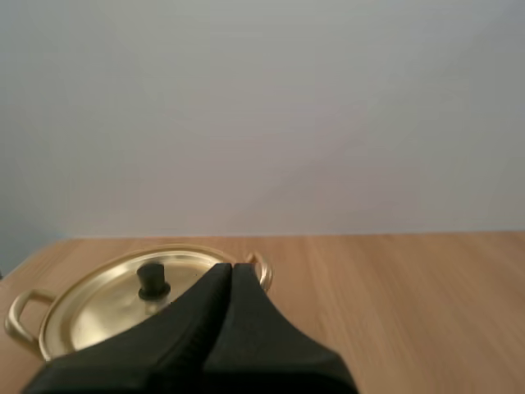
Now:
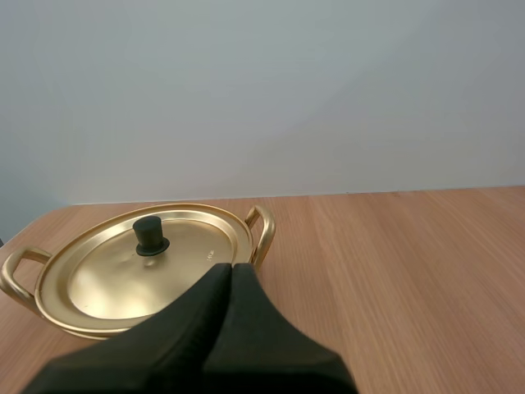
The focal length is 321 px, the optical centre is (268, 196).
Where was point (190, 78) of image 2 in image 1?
[196, 123]
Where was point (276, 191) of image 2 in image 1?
[273, 230]
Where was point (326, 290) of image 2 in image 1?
[320, 333]
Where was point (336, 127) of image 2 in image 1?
[332, 172]
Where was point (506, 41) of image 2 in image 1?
[486, 100]
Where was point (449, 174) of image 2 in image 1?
[438, 218]
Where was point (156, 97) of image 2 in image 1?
[162, 139]
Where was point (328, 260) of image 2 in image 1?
[323, 302]
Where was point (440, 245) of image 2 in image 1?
[429, 288]
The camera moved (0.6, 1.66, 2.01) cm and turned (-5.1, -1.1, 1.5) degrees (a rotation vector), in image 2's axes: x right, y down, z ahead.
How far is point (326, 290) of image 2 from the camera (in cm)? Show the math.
Match in image 1: (320, 333)
Lens distortion: small
With the camera's turn undone = (320, 333) rotated by (5.1, 1.1, -1.5) degrees = (328, 299)
Parallax in y = 299 - 290 = 9 px, too small to triangulate
Depth by eye ~ 32.0 cm
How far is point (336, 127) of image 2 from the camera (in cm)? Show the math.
Match in image 1: (332, 172)
Lens distortion: small
With the camera's turn undone = (332, 172) rotated by (5.1, 1.1, -1.5) degrees = (338, 141)
Parallax in y = 141 - 127 = 14 px
Pixels from centre = 141 - 196 = -55 px
Depth = (focal length * move down - pixels from centre * move ahead) / parallax = (321 * 1.66 - (-55) * 2.01) / 14 = (532.86 - (-110.55)) / 14 = 643.41 / 14 = 46.0 cm
